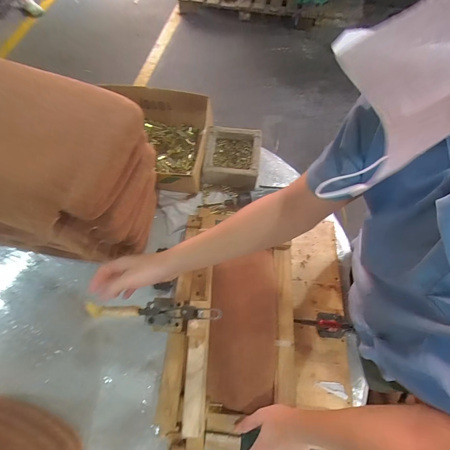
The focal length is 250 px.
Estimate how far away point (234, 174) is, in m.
0.749
